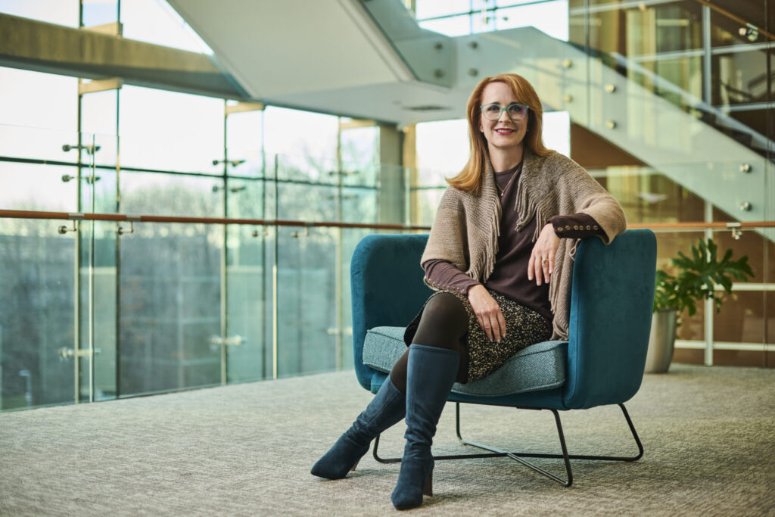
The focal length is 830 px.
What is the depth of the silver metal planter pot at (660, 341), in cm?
490.2
